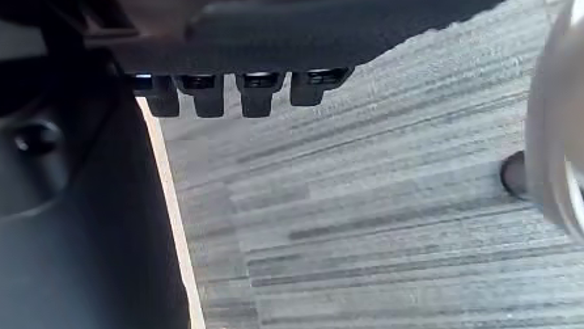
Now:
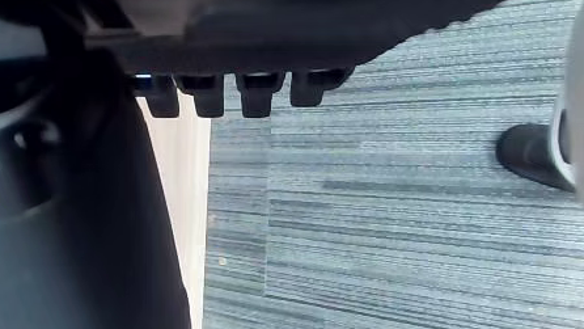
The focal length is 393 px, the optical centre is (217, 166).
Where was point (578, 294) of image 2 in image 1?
[547, 291]
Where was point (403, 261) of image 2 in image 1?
[380, 294]
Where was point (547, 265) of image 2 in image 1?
[510, 269]
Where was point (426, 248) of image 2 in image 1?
[396, 277]
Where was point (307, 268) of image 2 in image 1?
[298, 320]
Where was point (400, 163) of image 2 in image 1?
[348, 201]
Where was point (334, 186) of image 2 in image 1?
[299, 236]
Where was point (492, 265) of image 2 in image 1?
[460, 280]
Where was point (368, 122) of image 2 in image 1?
[310, 170]
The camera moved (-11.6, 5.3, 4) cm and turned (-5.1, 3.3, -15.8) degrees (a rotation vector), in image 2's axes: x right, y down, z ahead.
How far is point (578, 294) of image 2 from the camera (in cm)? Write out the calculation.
Match in image 1: (547, 291)
Lens distortion: small
With the camera's turn undone = (547, 291) rotated by (5.1, -3.3, 15.8) degrees = (463, 325)
Disparity in x = 463 - 578 = -115 px
Pixels from centre = 463 - 217 = 246 px
Depth = (focal length · move right - pixels from centre · move ahead) / disparity = (393 · (-11.6) - 246 · 4) / (-115) = (-4558.8 - 984) / (-115) = -5542.8 / (-115) = 48.2 cm
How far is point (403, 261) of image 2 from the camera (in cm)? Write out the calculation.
Match in image 1: (380, 294)
Lens distortion: small
With the camera's turn undone = (380, 294) rotated by (5.1, -3.3, 15.8) degrees = (316, 289)
Disparity in x = 316 - 403 = -87 px
Pixels from centre = 316 - 217 = 99 px
Depth = (focal length · move right - pixels from centre · move ahead) / disparity = (393 · (-11.6) - 99 · 4) / (-87) = (-4558.8 - 396) / (-87) = -4954.8 / (-87) = 57.0 cm
